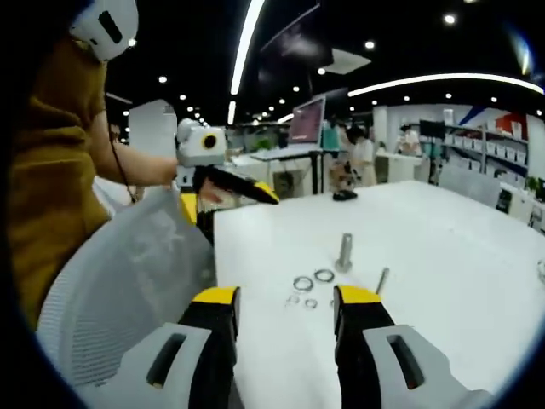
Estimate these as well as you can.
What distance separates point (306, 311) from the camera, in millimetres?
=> 218 millimetres
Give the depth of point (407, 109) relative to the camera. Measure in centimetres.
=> 332.7 centimetres
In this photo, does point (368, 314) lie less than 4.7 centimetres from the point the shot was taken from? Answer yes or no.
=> no
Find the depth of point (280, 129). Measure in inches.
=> 166.4 inches
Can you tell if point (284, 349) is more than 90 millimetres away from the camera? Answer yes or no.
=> yes
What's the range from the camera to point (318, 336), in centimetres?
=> 17.6 centimetres
